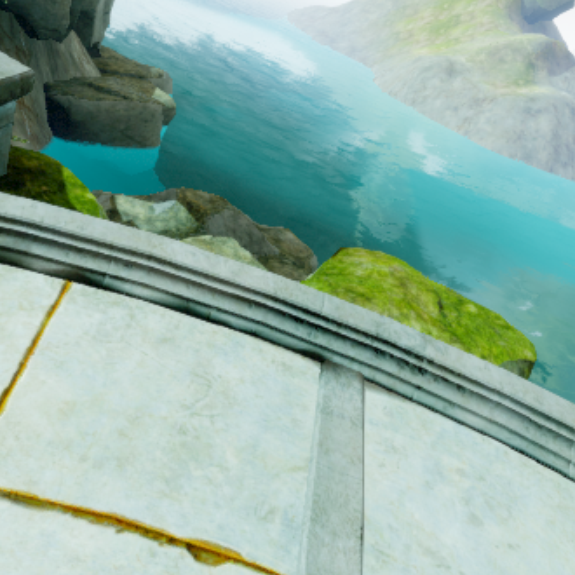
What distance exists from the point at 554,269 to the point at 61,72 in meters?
29.0

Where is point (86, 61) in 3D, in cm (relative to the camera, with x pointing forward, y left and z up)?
(1825, 699, 787)

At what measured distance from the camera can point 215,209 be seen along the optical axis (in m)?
11.0

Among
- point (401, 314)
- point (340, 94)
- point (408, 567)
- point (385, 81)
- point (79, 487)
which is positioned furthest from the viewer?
point (340, 94)

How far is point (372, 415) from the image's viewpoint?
9.83 ft

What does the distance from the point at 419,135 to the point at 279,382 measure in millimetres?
40383

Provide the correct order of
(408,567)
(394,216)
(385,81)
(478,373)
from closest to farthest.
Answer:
(408,567) → (478,373) → (394,216) → (385,81)

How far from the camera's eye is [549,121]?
39.2 m

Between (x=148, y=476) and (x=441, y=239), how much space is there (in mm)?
32104

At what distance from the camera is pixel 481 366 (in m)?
3.40

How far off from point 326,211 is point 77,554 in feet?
110

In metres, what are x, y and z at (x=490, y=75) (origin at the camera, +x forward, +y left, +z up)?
(42.91, -16.00, 16.91)

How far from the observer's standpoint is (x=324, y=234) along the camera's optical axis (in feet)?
112

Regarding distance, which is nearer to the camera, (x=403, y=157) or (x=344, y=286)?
(x=344, y=286)

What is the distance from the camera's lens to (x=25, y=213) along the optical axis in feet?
9.98

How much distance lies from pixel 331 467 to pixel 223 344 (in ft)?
2.84

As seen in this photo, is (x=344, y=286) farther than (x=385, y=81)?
No

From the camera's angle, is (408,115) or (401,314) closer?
(401,314)

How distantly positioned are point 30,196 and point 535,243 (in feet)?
111

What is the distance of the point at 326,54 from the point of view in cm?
5714

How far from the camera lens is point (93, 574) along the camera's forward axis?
1.89 m

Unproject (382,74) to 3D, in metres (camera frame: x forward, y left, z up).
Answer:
(48.60, -8.53, 19.44)

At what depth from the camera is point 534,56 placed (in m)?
44.4
